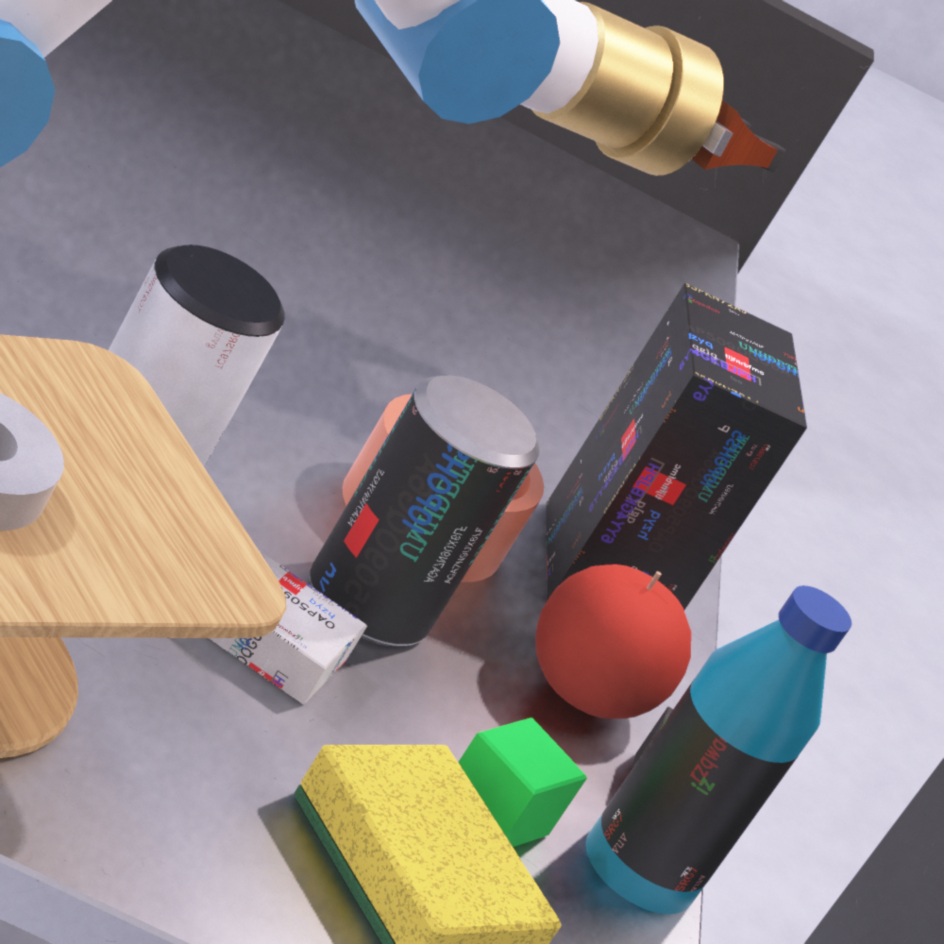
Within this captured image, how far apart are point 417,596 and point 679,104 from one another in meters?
0.314

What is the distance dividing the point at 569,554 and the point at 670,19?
55.2cm

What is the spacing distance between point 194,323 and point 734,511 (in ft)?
1.031

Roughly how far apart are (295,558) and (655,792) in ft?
0.748

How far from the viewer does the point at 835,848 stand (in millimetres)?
2862

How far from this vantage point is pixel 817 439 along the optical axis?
3.555 m

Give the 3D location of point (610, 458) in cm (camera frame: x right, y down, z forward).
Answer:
(7.2, -0.7, 156.0)

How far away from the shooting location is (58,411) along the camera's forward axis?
127.8 centimetres

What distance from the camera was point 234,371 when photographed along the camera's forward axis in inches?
54.77

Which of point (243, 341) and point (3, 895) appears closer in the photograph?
point (3, 895)

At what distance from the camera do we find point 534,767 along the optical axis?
1.358 metres

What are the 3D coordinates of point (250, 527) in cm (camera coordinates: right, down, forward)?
(-10.9, 2.7, 147.9)

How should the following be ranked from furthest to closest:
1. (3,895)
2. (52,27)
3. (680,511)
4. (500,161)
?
(500,161)
(680,511)
(52,27)
(3,895)

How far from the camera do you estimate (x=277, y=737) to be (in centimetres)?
135.3

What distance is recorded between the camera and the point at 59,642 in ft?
4.320

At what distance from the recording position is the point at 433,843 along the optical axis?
1.292 meters
